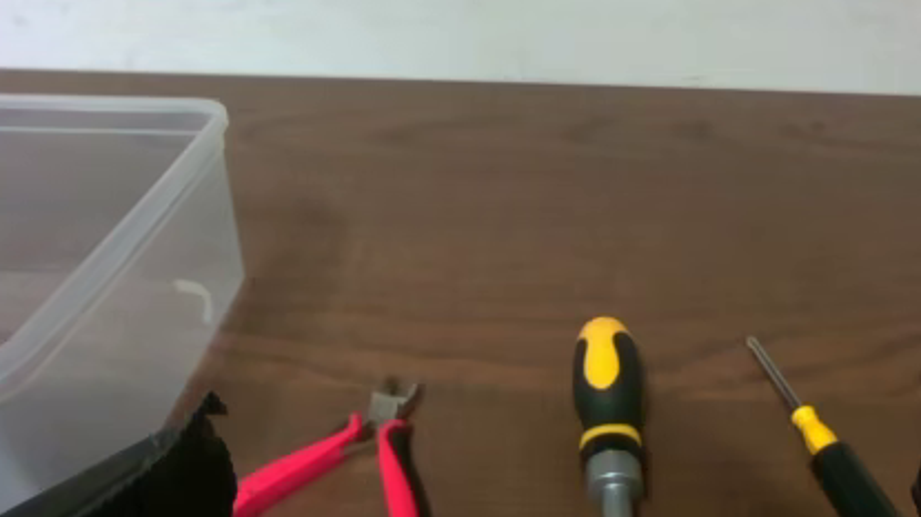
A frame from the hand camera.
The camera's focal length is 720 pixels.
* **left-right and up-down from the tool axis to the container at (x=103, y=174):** left: 22.1 cm; down: 5.3 cm
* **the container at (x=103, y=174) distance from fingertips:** 33.1 cm
